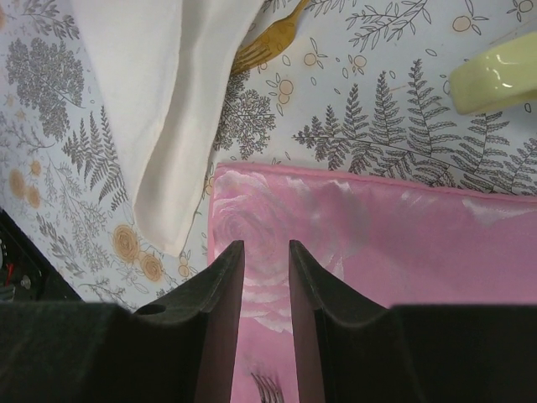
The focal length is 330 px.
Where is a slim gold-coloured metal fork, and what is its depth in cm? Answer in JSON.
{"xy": [278, 35], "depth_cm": 22.7}
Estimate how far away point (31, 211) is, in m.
0.422
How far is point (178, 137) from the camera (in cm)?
28.4
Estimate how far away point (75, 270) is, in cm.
39.2
